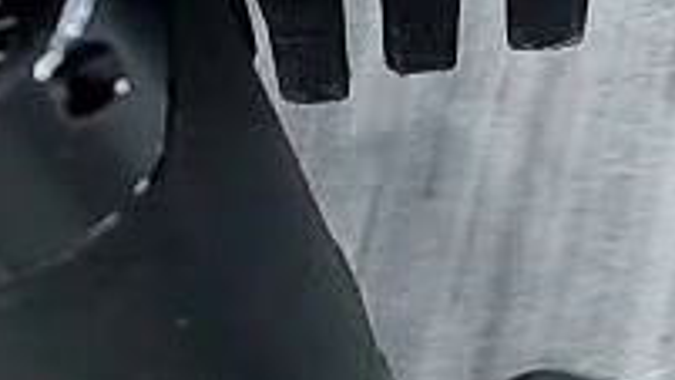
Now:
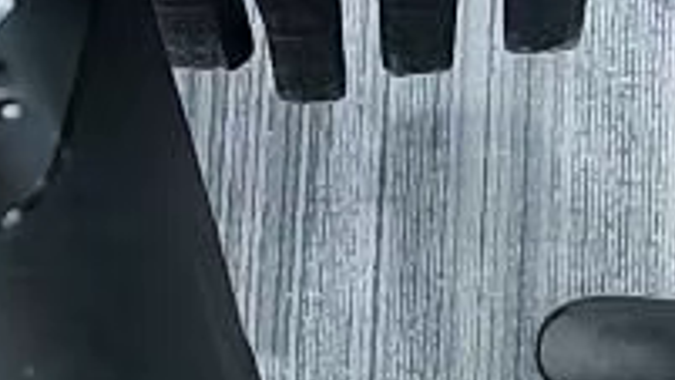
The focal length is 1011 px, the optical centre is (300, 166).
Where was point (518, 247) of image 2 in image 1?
[494, 308]
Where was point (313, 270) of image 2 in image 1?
hidden
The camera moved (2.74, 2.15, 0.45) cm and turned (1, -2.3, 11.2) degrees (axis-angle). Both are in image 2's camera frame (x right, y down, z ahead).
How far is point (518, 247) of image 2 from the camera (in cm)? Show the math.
Match in image 1: (494, 308)
Lens distortion: small
With the camera's turn undone = (494, 308) rotated by (-1, 2.3, -11.2) degrees = (563, 282)
Shift in x = 563 − 518 = 45 px
Pixels from centre = 563 − 300 = 263 px
Depth = (focal length × move right − pixels from centre × move ahead) ÷ shift = (1011 × 2.74 − 263 × 0.45) ÷ 45 = (2770.14 − 118.35) ÷ 45 = 2651.79 ÷ 45 = 58.9 cm
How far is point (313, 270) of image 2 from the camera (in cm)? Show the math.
Match in image 1: hidden, so can't triangulate
Estimated depth ≈ 61.3 cm
